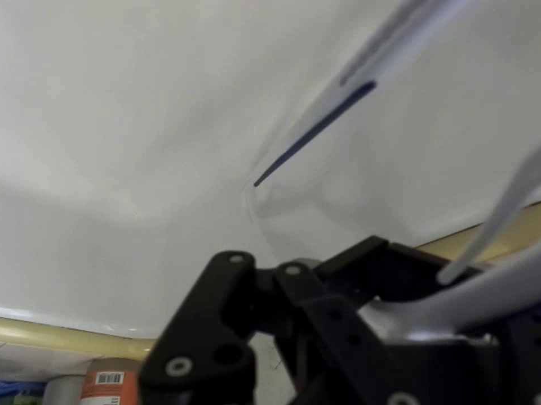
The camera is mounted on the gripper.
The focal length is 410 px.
Input: What is the range offset of point (328,154) behind point (369,388)? Spell it out.
Output: Thirty-two centimetres
Input: does point (70,77) sit further than 20 centimetres away from the lens
Output: Yes
Input: I want to know how far point (96,148) is from the camera. Spell it out.
Output: Forty-seven centimetres
Input: Distance of point (84,200) from camera < 31 centimetres?
Output: No
